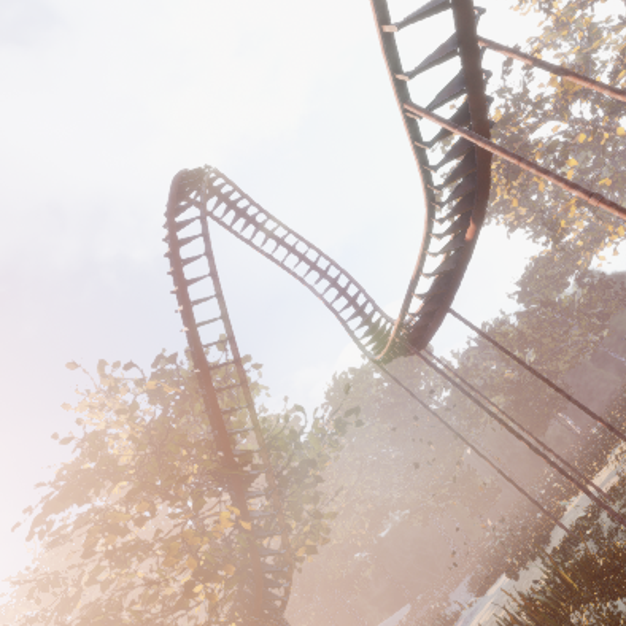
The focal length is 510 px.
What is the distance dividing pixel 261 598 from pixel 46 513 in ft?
32.3

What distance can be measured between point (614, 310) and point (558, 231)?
31.3 meters

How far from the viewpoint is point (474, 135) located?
9.11 metres

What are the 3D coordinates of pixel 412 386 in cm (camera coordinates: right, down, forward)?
(1401, 1001, 7543)

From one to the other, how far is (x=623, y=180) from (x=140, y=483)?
68482mm

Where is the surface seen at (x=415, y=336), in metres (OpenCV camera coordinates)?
(3.62, 0.69, 18.64)

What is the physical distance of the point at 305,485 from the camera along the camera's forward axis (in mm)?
25971

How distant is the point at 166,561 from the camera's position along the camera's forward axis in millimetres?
19474

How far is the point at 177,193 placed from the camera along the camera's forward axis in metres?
21.9

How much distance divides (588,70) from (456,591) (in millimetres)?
59111

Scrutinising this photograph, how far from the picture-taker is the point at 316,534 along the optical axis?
1147 inches

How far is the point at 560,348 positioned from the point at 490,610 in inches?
1947

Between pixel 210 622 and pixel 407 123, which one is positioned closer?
pixel 407 123

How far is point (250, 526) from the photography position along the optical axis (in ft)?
67.4

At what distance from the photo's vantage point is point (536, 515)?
148ft

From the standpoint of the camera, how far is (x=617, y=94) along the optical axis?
346 inches

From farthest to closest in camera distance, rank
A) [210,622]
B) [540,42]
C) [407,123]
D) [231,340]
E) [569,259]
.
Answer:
1. [569,259]
2. [540,42]
3. [210,622]
4. [231,340]
5. [407,123]

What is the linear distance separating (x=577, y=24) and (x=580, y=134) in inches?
552

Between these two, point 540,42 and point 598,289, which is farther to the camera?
point 598,289

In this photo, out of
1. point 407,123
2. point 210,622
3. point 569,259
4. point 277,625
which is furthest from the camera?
point 569,259

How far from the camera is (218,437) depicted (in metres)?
21.8

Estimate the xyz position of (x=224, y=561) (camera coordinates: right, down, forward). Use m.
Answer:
(-3.61, 9.75, 21.54)

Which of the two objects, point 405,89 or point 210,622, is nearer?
point 405,89
